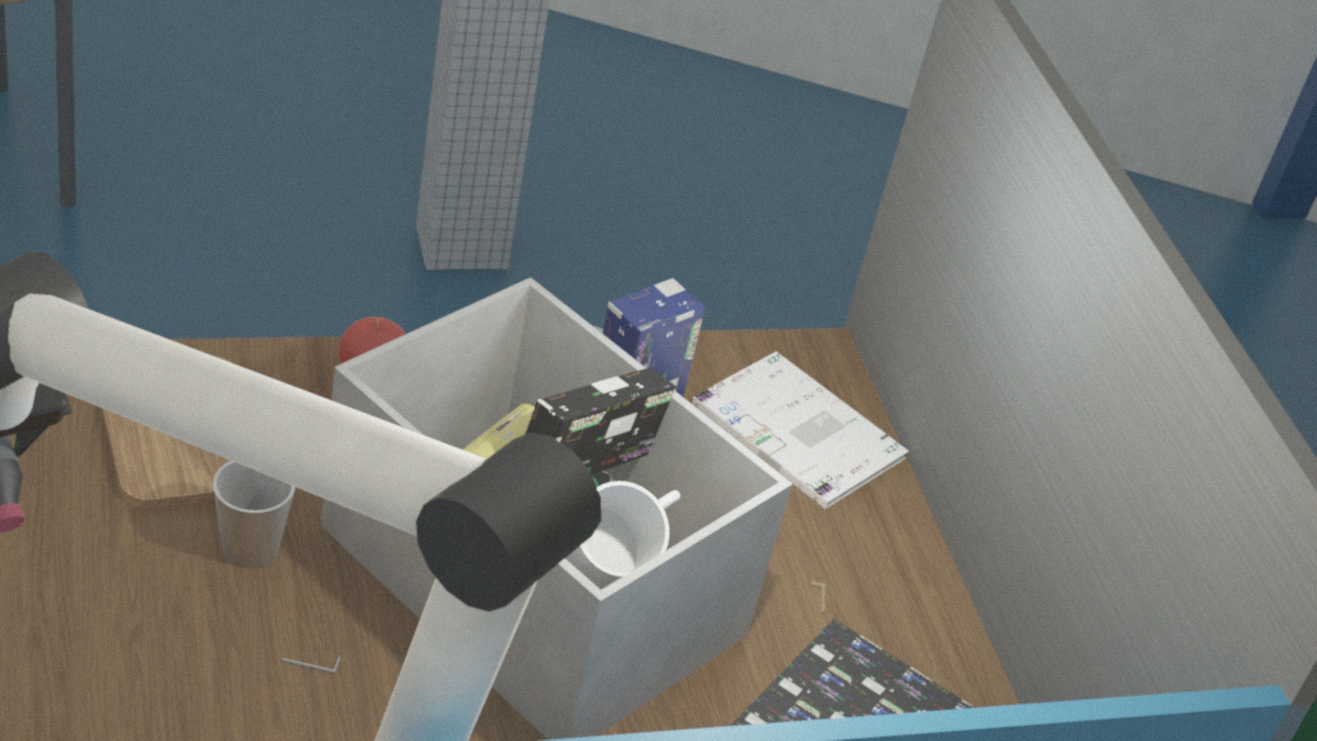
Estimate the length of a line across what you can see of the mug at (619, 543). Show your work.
Real size: about 10.2 cm
Endpoints: (599, 589), (644, 489)
Size in the image = sqrt((644 - 599)^2 + (589 - 489)^2) = 110 px
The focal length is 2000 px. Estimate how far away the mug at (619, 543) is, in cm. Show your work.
Distance from the camera = focal length * real size / size in the image = 2000 * 10.2 / 110 = 185.5 cm
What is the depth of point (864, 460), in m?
2.307
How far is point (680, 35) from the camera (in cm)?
432.4
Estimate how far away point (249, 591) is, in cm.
201.2
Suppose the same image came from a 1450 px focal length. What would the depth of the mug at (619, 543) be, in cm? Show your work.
Distance from the camera = focal length * real size / size in the image = 1450 * 10.2 / 110 = 134.5 cm
